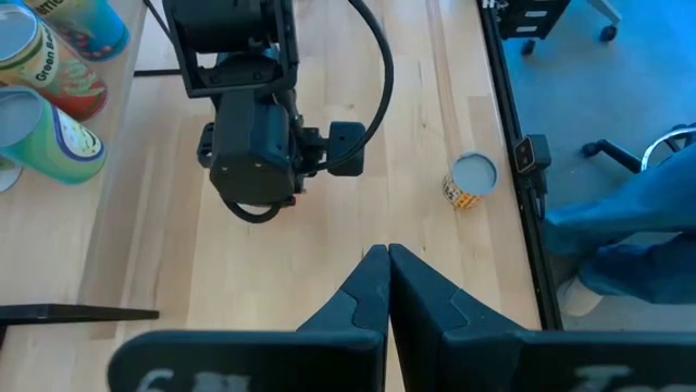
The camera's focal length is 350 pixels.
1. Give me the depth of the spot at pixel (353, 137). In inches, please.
15.1 inches
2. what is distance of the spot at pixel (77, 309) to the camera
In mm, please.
333 millimetres
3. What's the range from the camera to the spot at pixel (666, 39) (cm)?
174.6 centimetres
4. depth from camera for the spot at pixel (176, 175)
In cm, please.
54.1 centimetres
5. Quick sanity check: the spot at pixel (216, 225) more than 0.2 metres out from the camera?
Yes
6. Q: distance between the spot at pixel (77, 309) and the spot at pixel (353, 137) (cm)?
32.0 centimetres
